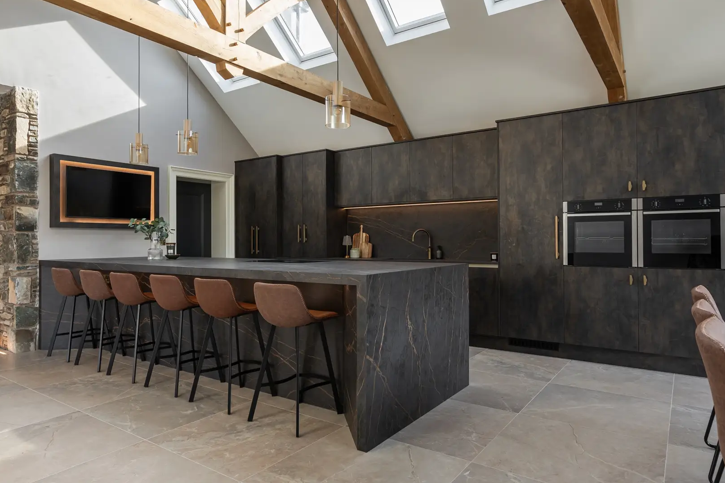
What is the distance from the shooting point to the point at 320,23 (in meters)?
5.25

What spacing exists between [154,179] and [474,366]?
458cm

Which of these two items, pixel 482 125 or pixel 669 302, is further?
pixel 482 125

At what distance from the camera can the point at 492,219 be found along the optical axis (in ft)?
18.6

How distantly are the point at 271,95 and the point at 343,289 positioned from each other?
4.35 m

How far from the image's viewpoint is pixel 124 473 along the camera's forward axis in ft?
7.39

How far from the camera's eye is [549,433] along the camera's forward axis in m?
2.78

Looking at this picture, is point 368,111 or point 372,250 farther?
point 372,250

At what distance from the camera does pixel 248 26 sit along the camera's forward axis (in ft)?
13.8

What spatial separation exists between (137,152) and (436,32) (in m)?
3.37

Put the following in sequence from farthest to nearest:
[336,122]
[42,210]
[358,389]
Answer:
[42,210] > [336,122] > [358,389]

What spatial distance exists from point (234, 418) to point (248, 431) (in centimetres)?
25

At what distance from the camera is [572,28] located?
432cm

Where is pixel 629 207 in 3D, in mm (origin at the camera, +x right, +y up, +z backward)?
(2388, 304, -4267)

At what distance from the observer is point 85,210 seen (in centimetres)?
537

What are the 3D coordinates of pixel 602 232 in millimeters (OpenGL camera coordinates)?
(2214, 82, -4395)

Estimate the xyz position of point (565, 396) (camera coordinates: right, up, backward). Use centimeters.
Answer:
(148, -114, -347)

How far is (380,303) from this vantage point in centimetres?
266

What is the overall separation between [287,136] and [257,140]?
2.01ft

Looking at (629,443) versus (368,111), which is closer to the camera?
(629,443)

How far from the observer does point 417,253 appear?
6.25m

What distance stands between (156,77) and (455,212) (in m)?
4.28

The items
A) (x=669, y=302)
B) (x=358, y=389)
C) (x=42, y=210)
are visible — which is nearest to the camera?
(x=358, y=389)
